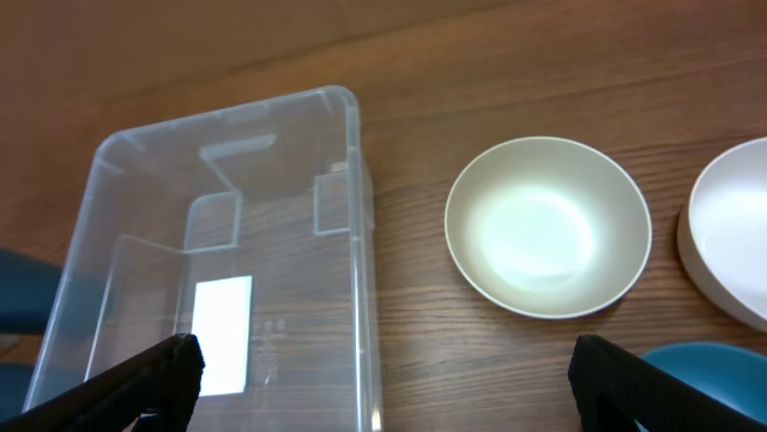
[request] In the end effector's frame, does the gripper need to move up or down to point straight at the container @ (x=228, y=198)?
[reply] Go down.
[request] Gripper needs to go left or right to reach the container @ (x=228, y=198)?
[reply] Left, no doubt.
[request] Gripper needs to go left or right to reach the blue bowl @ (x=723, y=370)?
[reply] Right, no doubt.
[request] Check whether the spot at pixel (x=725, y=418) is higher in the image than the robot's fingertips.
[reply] No.
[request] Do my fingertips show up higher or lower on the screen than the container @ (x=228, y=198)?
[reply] The fingertips are lower in the photo.
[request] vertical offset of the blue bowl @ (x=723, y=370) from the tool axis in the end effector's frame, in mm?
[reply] The gripper should go 157 mm down.
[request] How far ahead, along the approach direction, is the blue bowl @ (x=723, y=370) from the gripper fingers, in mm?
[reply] About 147 mm along the axis.
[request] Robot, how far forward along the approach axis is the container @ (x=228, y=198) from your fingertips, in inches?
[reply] Roughly 15.2 in ahead of the tips.
